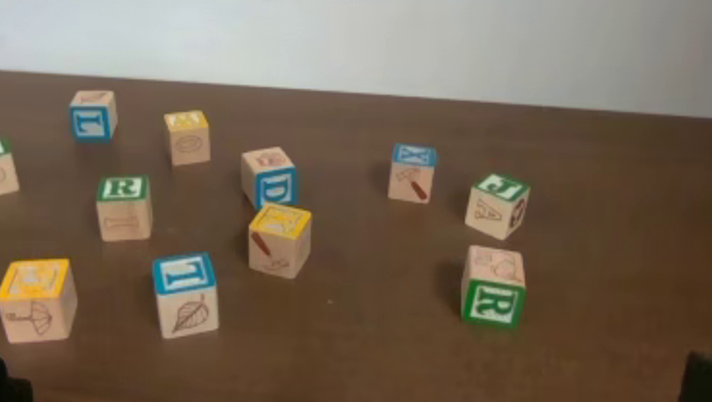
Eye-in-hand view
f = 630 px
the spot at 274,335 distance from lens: 13 in
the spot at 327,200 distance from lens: 18 in
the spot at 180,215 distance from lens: 17 in
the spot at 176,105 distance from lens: 22 in
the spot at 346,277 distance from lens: 15 in
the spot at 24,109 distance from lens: 21 in
